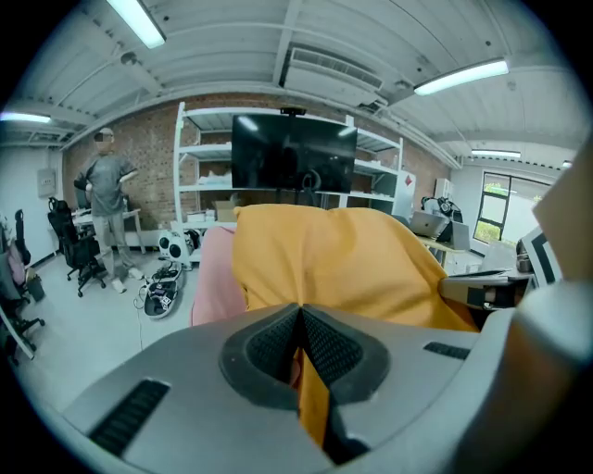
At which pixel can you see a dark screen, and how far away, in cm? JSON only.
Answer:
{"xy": [292, 158], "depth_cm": 119.4}

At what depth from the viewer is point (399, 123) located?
1.795 m

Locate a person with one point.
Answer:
(107, 208)

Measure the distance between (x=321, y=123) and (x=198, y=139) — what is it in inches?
64.32

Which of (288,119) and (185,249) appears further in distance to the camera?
(185,249)

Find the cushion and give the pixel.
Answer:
(324, 269)

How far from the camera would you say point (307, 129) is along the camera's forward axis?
1.105 meters

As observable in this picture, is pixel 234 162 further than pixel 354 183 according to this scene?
No

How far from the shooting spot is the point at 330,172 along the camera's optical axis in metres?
1.292

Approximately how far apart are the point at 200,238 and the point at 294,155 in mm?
1577

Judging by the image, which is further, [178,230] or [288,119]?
[178,230]

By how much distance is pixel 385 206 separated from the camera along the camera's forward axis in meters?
2.076

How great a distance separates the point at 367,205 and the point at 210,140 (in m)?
2.810

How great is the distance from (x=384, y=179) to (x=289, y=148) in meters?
1.800

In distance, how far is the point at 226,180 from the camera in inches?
58.12

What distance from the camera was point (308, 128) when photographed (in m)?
1.102

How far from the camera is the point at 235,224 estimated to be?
56.74 inches

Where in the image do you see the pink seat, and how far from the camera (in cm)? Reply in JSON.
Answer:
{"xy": [215, 279], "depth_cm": 30.0}

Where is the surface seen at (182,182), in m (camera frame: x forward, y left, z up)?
(1.625, 1.695, 0.769)

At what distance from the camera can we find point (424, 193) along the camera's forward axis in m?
2.905

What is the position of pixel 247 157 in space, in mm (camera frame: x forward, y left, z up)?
(1128, 462, 703)
